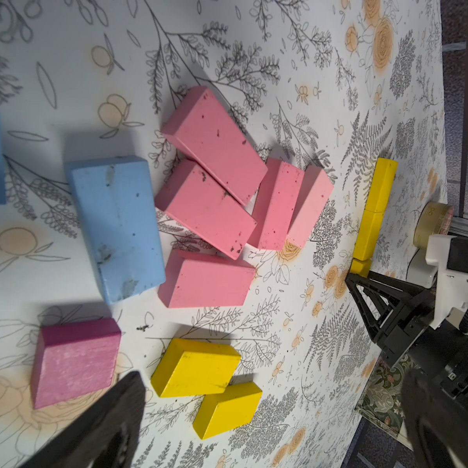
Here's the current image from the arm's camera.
### How far is the magenta cube @ (76, 360) from the end of the gripper fingers in inches? Format: JSON
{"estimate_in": 4}

